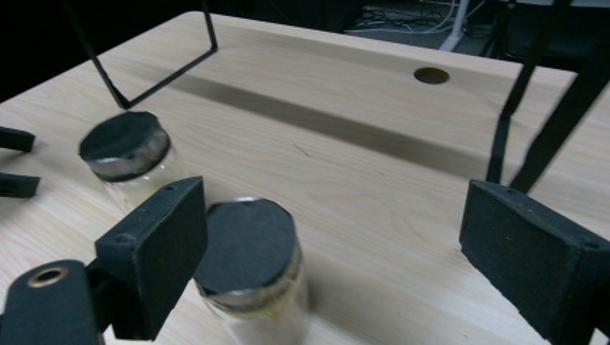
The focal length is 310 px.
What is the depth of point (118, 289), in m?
0.062
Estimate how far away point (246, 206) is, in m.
0.165
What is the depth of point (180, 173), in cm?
24.7
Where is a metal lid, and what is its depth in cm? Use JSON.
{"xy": [125, 145], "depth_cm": 20.4}
